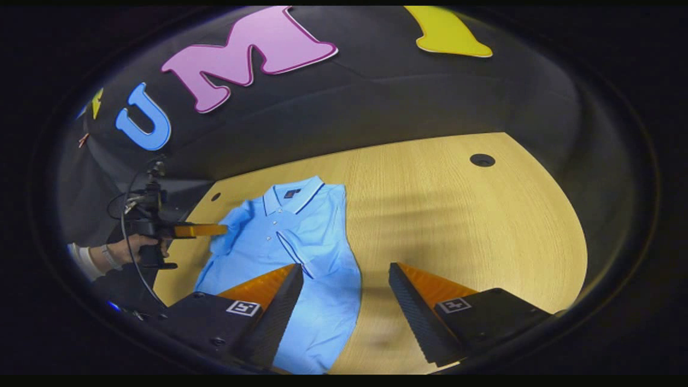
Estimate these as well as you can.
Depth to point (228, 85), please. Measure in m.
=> 0.324 meters
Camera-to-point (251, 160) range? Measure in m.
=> 0.594 meters
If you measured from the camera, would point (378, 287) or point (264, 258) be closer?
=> point (378, 287)
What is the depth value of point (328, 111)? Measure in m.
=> 0.440 meters
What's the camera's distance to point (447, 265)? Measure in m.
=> 0.247 meters
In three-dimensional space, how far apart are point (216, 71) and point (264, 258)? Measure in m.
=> 0.485 meters
